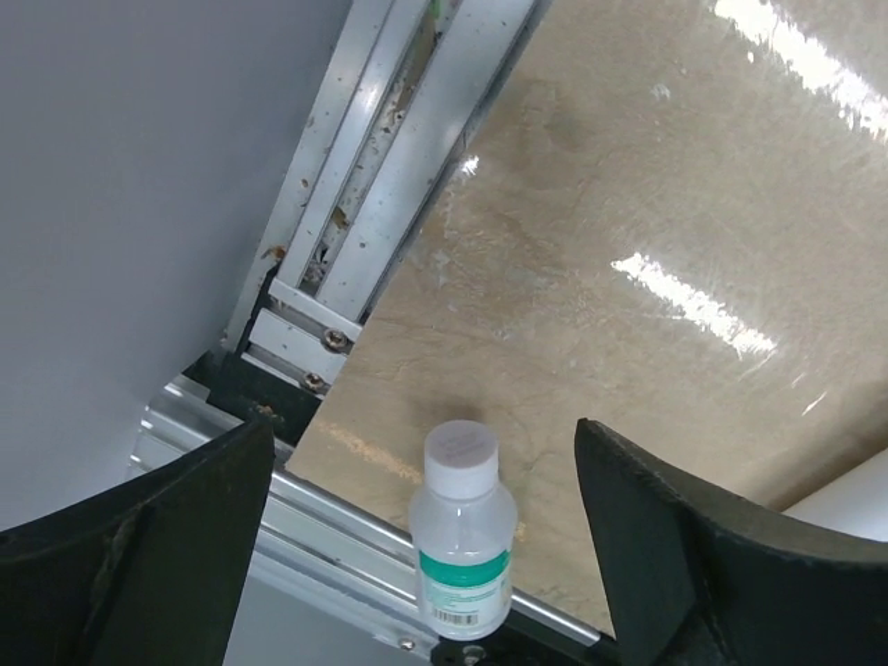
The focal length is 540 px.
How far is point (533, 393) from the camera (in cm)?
22.0
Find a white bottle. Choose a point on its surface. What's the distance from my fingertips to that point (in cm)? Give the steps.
Where the fingertips would meet: pixel (422, 427), depth ≈ 14.8 cm
White bottle: pixel (464, 514), depth ≈ 21.0 cm
Ahead = object depth - fingertip depth = 21.0 - 14.8 = 6.2 cm
Right of the fingertips ≈ 1.3 cm
Down from the fingertips ≈ 4.4 cm
Total distance = √(ahead² + right² + down²) = √(6.2² + 1.3² + 4.4²) = 7.7 cm
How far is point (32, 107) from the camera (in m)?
0.09
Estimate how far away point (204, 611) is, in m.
0.10
